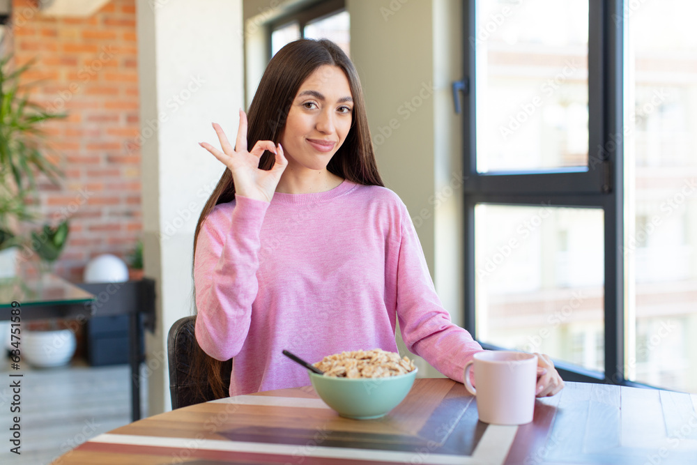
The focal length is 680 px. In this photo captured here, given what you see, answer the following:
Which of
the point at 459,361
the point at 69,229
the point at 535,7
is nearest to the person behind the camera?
the point at 459,361

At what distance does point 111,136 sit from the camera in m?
5.12

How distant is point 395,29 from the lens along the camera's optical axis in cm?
296

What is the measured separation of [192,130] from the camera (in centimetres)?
261

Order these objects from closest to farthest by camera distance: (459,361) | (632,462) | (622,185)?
1. (632,462)
2. (459,361)
3. (622,185)

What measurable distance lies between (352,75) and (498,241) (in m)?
1.43

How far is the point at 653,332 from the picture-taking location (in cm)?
217

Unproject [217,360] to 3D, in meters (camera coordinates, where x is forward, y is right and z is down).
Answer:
(1.46, -0.28, 0.27)

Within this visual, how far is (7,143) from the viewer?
407 centimetres

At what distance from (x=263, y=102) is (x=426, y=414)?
781 millimetres

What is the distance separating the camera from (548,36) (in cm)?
248

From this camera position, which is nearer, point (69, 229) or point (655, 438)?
point (655, 438)

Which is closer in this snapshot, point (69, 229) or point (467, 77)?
point (467, 77)

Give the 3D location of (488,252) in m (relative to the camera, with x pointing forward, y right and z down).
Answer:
(2.79, 0.57, 0.08)

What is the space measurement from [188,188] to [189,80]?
0.41 meters

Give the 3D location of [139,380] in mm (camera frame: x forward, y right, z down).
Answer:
(2791, -858, 608)

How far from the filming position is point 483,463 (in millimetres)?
849

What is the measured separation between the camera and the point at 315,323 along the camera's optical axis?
144 cm

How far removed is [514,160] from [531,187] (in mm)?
236

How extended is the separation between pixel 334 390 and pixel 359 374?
44 mm

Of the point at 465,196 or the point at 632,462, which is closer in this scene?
the point at 632,462

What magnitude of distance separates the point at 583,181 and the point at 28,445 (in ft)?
8.98

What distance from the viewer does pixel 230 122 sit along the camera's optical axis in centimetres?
268
